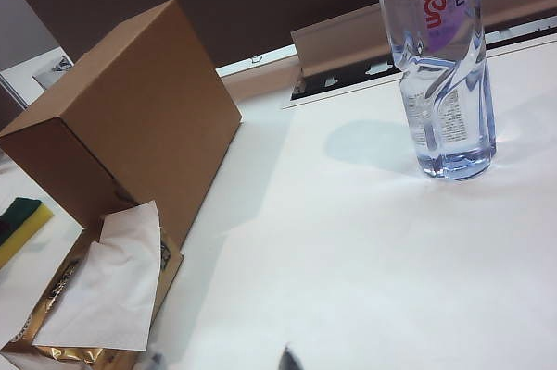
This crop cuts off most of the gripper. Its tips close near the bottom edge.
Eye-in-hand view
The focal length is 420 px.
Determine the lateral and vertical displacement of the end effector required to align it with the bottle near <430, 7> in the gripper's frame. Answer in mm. It's 106 millimetres right and 42 millimetres up in the gripper's frame.
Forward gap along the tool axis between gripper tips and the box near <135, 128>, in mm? 304 millimetres ahead.
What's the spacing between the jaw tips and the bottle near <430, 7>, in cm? 25.1 centimetres.
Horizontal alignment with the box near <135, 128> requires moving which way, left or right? Left!
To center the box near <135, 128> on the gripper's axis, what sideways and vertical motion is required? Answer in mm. The in-plane displacement from the gripper axis to the box near <135, 128> amounts to 119 millimetres left and 74 millimetres down.
